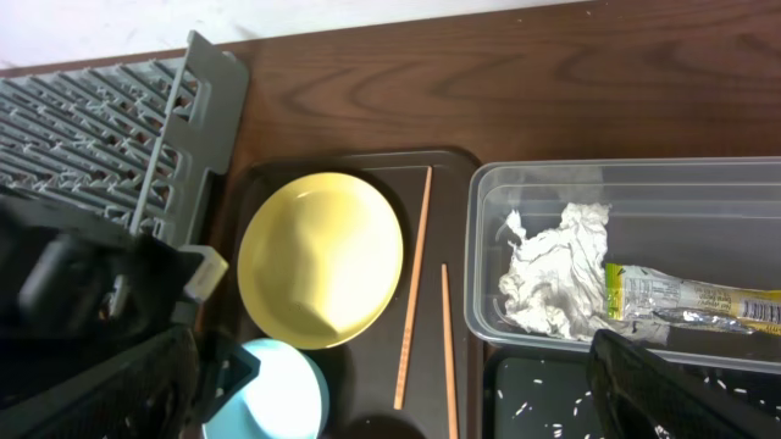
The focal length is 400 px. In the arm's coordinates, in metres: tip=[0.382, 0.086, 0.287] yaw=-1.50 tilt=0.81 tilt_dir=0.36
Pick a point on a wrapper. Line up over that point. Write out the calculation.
Wrapper: at (683, 296)
Going straight down, the gripper lands at: (477, 360)
Gap right in the picture ≈ 0.162 m
Gap up in the picture ≈ 0.048 m
Picture right, in the arm's axes = (cos(yaw), sin(yaw)) = (cos(-1.50), sin(-1.50)) = (0.071, -0.997)
Picture up, in the arm's axes = (-sin(yaw), cos(yaw)) = (0.997, 0.071)
Move = gap right × picture right + gap up × picture up = 0.162 × (0.071, -0.997) + 0.048 × (0.997, 0.071) = (0.059, -0.158) m
Goal = tip + move = (0.382, 0.086) + (0.059, -0.158) = (0.441, -0.072) m
Distance to move = √(0.059² + (-0.158)²) = 0.169 m
Lined up before the move (within 0.02 m)? 0.169 ≥ 0.02, so no
